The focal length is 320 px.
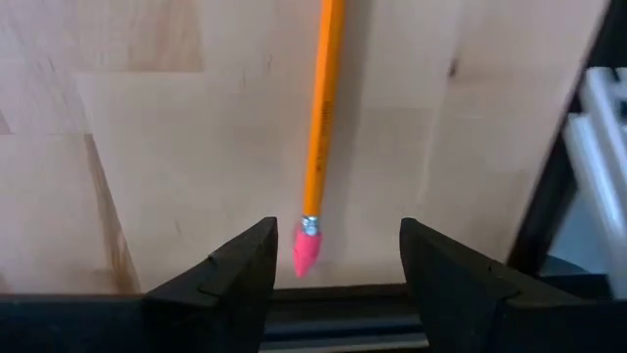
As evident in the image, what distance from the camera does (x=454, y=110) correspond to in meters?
0.14

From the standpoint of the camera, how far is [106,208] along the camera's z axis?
0.485ft

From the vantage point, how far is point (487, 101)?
0.14 m

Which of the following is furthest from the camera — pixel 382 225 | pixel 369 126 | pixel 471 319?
pixel 382 225

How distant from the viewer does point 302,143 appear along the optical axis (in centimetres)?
14.3

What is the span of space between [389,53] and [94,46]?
11.2 centimetres

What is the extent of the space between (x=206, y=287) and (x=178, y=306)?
20mm

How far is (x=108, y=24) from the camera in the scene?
0.373 feet

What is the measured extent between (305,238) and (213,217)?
0.05 m

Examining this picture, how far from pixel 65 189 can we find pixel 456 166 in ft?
0.60

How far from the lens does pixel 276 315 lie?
0.17 m

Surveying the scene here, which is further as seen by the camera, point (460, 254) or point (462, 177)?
point (462, 177)

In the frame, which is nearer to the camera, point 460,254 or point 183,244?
point 460,254

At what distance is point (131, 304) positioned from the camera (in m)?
0.03

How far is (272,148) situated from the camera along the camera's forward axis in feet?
0.47

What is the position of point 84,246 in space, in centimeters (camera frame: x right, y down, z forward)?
(-11.3, 3.4, 15.6)

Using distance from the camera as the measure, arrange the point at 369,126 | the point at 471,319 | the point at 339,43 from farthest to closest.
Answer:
the point at 369,126 → the point at 339,43 → the point at 471,319

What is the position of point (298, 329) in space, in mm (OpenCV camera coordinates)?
(-8, 85, 174)

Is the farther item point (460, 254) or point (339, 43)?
point (339, 43)

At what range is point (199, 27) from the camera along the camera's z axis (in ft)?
0.39

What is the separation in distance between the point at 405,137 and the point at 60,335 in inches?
5.40

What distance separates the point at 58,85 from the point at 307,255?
13.0 centimetres

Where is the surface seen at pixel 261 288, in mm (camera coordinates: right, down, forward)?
(-13, 29, 82)
